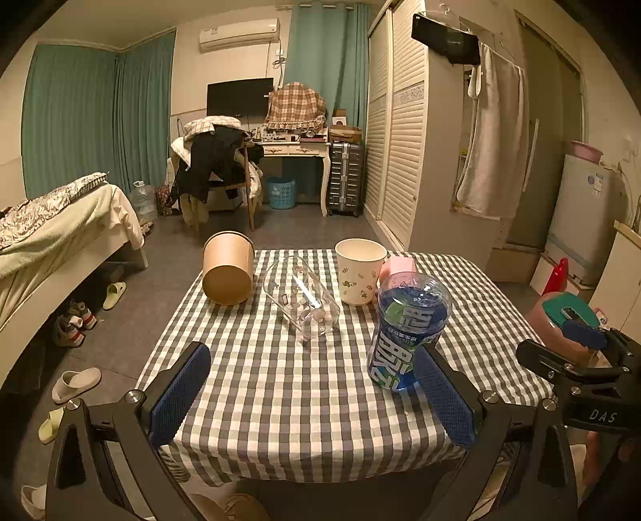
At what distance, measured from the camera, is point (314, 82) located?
1.996 meters

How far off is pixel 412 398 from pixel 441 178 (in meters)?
1.164

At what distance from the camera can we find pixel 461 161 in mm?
998

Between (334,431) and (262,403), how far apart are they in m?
0.076

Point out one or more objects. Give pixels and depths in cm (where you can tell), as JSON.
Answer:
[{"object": "floral paper cup", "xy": [359, 273], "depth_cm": 32.3}, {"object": "clear glass", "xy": [301, 299]}, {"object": "brown paper cup", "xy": [228, 273], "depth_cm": 32.2}, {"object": "checked bench", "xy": [289, 401], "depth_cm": 22.2}]

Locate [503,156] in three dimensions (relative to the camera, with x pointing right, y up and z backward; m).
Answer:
(1.011, 0.623, -0.885)

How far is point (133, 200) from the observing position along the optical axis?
79.48 inches

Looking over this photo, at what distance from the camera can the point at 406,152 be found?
4.396 ft

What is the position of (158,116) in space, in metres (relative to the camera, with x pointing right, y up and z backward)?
(-1.912, 1.973, -2.155)

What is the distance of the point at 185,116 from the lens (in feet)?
7.109

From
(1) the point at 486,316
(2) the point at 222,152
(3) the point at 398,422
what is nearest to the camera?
(3) the point at 398,422

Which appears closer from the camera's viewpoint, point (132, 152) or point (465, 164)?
point (465, 164)

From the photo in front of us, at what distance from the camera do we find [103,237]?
95.2 centimetres

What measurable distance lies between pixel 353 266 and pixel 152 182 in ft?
10.891

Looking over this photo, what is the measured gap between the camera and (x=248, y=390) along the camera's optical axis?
23.0cm

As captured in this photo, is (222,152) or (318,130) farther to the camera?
(318,130)

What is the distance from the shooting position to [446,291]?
0.203 m

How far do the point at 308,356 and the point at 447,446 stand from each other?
0.190 m
